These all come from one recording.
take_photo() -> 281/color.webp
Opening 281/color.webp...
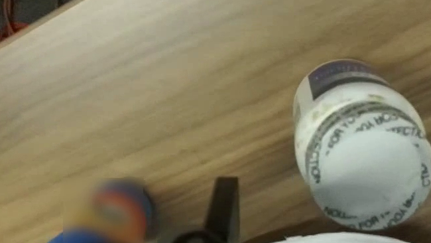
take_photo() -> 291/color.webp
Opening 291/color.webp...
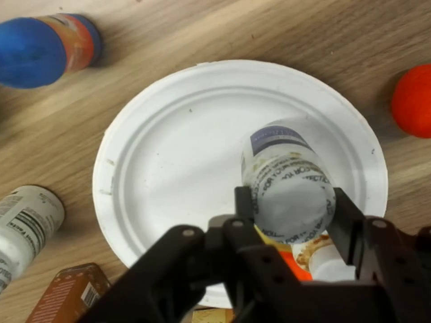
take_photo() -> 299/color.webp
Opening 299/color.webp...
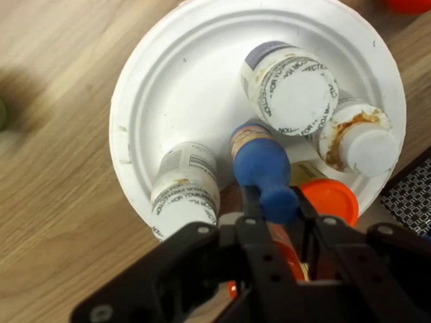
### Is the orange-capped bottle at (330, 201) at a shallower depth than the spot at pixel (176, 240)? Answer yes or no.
No.

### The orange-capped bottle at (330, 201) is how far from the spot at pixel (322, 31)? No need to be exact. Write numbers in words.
One hundred fifteen millimetres.

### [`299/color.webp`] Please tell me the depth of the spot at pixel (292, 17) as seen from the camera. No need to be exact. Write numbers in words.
Two hundred seventeen millimetres.

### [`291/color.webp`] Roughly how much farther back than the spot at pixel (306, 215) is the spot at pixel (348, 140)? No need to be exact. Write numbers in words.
Seventy millimetres.

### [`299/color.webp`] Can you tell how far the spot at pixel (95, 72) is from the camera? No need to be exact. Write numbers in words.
Two hundred forty-two millimetres.

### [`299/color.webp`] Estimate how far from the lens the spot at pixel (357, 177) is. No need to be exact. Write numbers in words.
Two hundred sixty-eight millimetres.

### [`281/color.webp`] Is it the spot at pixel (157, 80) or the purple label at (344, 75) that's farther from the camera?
The spot at pixel (157, 80).

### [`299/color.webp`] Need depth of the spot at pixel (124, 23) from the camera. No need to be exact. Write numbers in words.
Two hundred thirty millimetres.

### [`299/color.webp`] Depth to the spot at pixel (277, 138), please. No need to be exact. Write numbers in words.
Two hundred sixty-four millimetres.

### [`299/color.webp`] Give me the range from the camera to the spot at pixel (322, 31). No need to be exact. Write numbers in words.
Two hundred twenty-three millimetres.

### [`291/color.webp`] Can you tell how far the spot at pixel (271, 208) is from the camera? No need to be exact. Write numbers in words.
One hundred fifty millimetres.

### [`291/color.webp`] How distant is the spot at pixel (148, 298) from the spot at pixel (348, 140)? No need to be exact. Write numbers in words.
One hundred seventy-seven millimetres.

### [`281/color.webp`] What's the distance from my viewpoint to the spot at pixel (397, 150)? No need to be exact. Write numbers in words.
One hundred forty-two millimetres.

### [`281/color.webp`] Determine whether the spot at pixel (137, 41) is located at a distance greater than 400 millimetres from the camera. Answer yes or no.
No.

